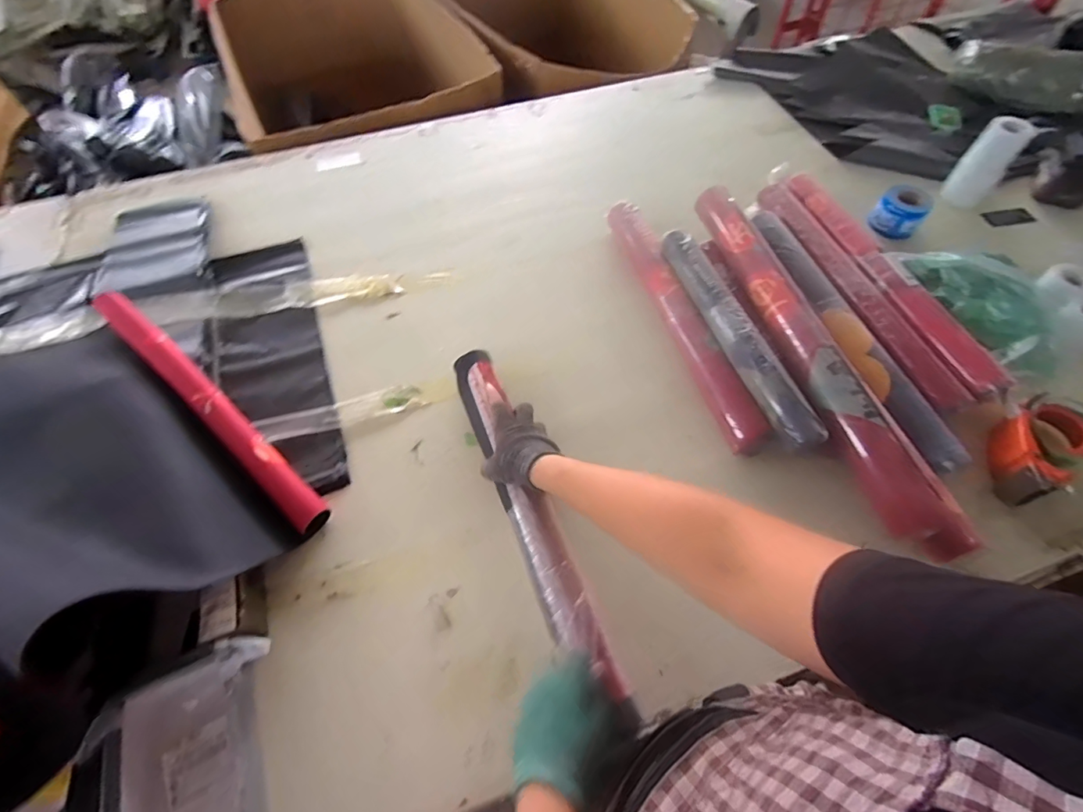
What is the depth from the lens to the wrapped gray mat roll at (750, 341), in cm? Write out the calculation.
Edges: (665, 233), (813, 448)
True size across the view ≈ 37.0 cm
Size in pixels = √((813 − 665)² + (448 − 233)²) = 261 px
Focal length ≈ 480 px
Distance = focal length × true size / size in pixels = 480 × 37.0 / 261 = 68.0 cm
